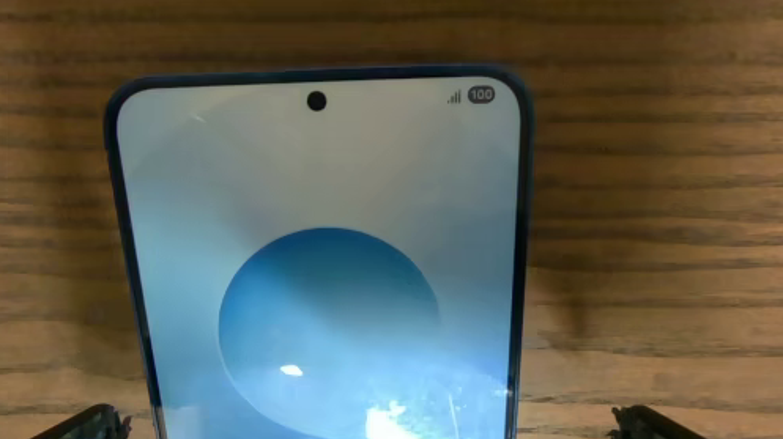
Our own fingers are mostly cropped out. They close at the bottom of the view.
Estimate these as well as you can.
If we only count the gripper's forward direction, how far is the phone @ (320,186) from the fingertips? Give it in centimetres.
approximately 1.6 cm
